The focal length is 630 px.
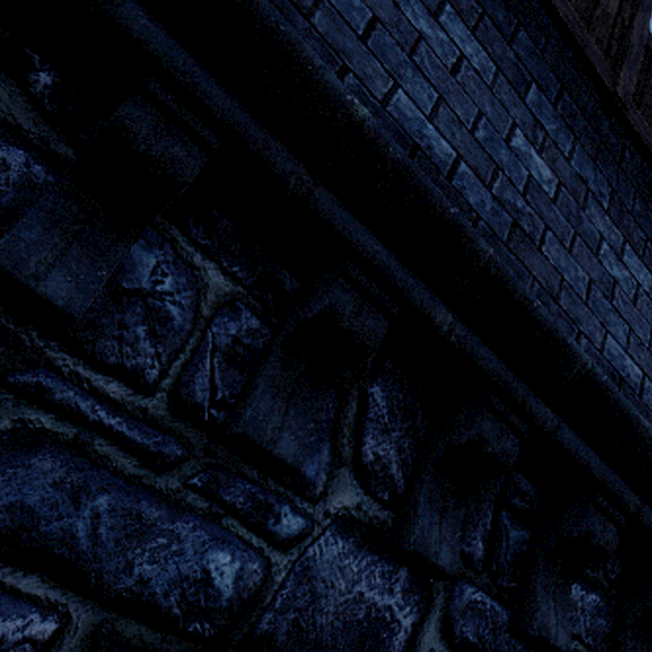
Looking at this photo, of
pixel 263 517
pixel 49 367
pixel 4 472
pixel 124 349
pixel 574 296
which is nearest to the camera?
pixel 4 472

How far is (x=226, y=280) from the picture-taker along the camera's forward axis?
2.71m

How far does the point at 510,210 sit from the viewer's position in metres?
3.23

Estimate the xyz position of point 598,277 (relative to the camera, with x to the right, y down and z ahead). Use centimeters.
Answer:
(165, -29, 365)

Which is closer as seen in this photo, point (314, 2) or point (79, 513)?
point (79, 513)

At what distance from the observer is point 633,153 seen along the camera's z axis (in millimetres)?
4296

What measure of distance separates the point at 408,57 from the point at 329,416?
172 centimetres

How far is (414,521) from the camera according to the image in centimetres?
284

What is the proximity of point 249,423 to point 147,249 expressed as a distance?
2.60 ft

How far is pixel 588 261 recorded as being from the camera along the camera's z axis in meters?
3.61

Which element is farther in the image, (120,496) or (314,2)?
(314,2)

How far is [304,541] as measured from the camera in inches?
105

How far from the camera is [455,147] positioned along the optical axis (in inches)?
120

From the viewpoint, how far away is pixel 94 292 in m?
2.19

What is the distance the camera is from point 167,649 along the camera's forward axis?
224 cm

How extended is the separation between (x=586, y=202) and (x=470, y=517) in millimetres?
2020

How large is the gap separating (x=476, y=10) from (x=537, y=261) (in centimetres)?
142

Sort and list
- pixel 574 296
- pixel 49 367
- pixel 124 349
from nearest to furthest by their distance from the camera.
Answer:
pixel 49 367, pixel 124 349, pixel 574 296

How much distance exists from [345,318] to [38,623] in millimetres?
1493

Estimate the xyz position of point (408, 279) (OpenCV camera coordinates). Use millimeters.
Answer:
(373, -201, 2735)

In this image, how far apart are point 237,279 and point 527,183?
1.72 m

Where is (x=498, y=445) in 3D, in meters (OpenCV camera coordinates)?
(0.85, 0.59, 2.98)

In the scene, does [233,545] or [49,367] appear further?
[233,545]
